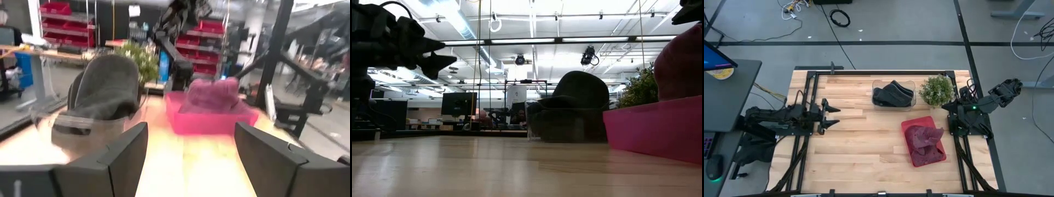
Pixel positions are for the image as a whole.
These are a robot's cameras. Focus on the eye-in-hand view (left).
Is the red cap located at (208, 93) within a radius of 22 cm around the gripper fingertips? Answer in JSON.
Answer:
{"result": false}
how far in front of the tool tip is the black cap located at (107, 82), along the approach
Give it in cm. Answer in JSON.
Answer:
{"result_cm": 27.0}
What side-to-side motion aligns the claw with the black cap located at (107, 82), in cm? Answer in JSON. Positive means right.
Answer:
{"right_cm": -16.0}
